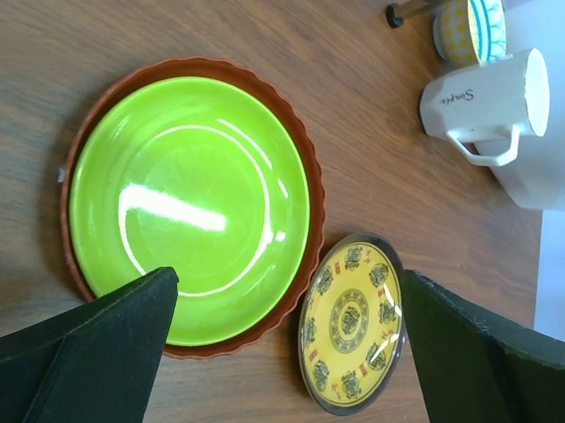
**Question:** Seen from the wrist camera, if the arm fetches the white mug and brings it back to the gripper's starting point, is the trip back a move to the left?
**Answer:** yes

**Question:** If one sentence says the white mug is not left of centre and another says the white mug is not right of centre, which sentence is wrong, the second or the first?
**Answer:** the second

